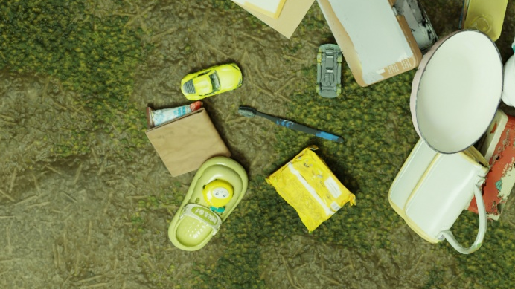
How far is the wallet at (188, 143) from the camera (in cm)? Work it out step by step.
Opposite edges: (148, 107), (186, 173)
Real size ~ 12.9 cm
Apparent size = sqrt((186 - 148)**2 + (173 - 107)**2) = 76 px
Focal length ~ 680 px
Depth = focal length * real size / apparent size = 680 * 12.9 / 76 = 115.4 cm
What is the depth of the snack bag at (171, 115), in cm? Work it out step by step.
Opposite edges: (147, 114), (202, 107)
Real size ~ 9.5 cm
Apparent size = sqrt((202 - 147)**2 + (114 - 107)**2) = 55 px
Depth = focal length * real size / apparent size = 680 * 9.5 / 55 = 117.5 cm
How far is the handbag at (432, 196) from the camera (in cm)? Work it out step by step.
Opposite edges: (469, 146), (469, 253)
Real size ~ 16.9 cm
Apparent size = 253 - 146 = 107 px
Depth = focal length * real size / apparent size = 680 * 16.9 / 107 = 107.4 cm
